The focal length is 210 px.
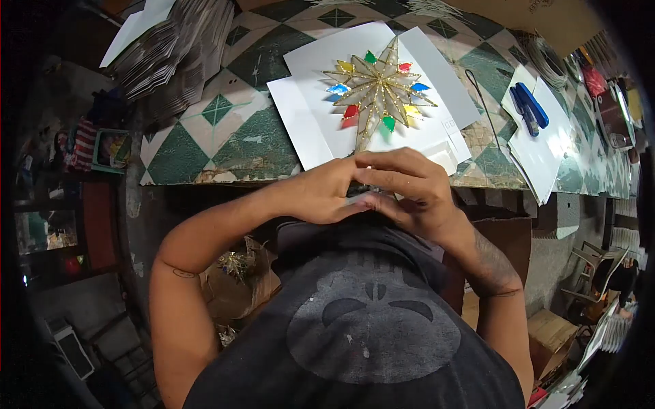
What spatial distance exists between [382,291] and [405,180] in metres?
0.183

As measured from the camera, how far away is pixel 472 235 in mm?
248

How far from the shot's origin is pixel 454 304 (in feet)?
1.613

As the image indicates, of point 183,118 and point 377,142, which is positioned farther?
point 183,118

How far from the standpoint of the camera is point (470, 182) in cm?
32.3

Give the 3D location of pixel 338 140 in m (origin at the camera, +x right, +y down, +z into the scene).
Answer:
(0.008, -0.100, 0.345)

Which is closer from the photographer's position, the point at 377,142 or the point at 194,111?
the point at 377,142

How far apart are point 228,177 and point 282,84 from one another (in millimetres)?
204

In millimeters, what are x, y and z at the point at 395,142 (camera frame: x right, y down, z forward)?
(105, -97, 336)

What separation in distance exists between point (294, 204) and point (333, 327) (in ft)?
0.495

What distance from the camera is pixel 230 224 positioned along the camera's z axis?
24.4 centimetres

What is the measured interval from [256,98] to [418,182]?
0.339 meters

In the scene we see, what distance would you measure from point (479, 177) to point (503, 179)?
0.062 meters

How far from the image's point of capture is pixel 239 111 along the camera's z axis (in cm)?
36.4

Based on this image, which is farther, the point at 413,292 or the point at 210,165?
the point at 210,165

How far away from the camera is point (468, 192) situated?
1023 mm

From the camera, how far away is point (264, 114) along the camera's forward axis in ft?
1.175

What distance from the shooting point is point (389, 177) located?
20.9 centimetres

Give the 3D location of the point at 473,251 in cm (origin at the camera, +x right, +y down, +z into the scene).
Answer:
(20.2, 7.5, 24.6)

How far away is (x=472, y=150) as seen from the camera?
0.321 metres

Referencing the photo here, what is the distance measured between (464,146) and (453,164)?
0.049 m
